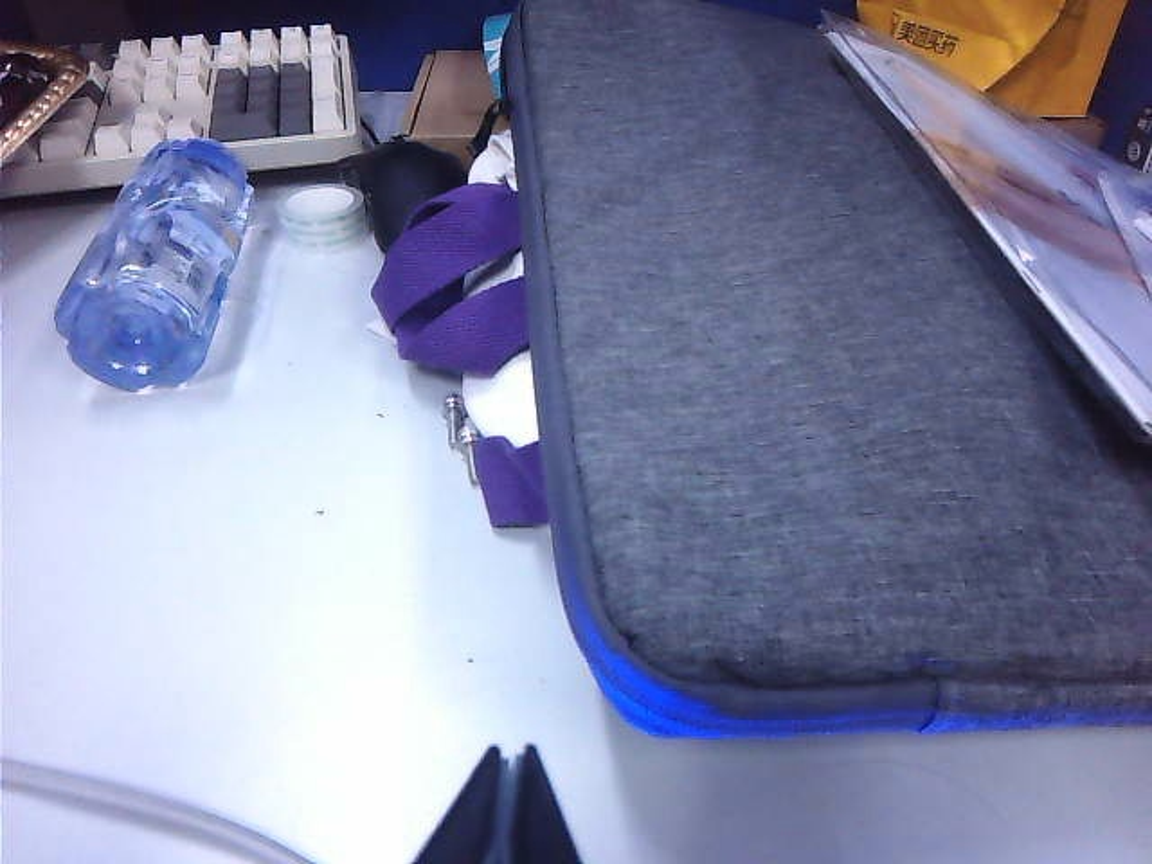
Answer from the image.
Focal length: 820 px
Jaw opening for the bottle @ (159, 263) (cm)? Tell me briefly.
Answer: In reality, the bottle @ (159, 263) is 5.8 cm wide.
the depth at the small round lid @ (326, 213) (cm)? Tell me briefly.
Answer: From where the picture was taken, the small round lid @ (326, 213) is about 44.2 cm away.
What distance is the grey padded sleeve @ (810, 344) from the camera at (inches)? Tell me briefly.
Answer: The depth of the grey padded sleeve @ (810, 344) is 10.0 in.
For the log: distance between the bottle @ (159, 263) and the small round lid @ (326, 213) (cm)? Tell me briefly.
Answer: From the bottle @ (159, 263) to the small round lid @ (326, 213) it is 12.7 cm.
